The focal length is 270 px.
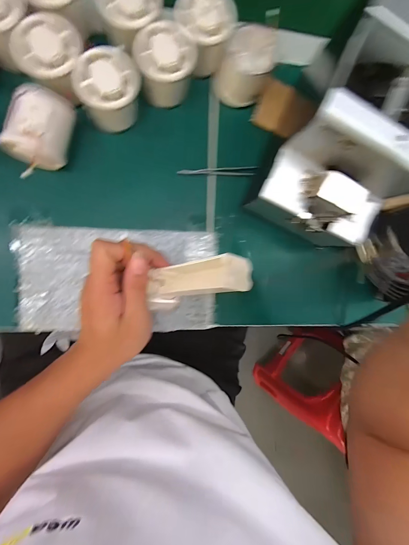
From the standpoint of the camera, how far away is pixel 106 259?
22.8 centimetres

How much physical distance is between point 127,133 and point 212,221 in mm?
150

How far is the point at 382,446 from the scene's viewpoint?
0.764ft

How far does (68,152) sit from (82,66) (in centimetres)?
8.5

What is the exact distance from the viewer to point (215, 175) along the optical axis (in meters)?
0.336

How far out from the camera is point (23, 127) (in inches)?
10.16

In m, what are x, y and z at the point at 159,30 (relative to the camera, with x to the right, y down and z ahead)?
(-0.046, -0.247, 0.273)

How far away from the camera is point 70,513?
0.196 m

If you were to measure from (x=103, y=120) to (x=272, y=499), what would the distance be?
413mm

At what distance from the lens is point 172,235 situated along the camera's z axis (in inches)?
13.10

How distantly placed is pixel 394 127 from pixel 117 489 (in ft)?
1.202

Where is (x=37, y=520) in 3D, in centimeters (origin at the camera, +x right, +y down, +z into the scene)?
(-11.9, 17.6, 18.9)

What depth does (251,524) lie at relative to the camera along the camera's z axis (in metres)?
0.205

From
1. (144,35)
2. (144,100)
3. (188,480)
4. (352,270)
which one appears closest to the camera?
(188,480)

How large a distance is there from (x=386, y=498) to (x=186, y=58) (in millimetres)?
439

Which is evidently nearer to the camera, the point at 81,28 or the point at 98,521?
the point at 98,521

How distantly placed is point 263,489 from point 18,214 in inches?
14.68

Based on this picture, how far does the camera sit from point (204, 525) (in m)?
0.205

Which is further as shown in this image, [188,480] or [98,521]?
[188,480]

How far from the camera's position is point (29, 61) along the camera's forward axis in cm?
25.3

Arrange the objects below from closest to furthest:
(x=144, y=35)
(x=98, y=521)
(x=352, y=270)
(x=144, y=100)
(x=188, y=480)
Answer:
(x=98, y=521)
(x=188, y=480)
(x=144, y=35)
(x=144, y=100)
(x=352, y=270)

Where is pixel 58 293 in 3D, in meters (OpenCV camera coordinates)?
(-0.171, 0.024, 0.315)

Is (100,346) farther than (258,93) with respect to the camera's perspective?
No
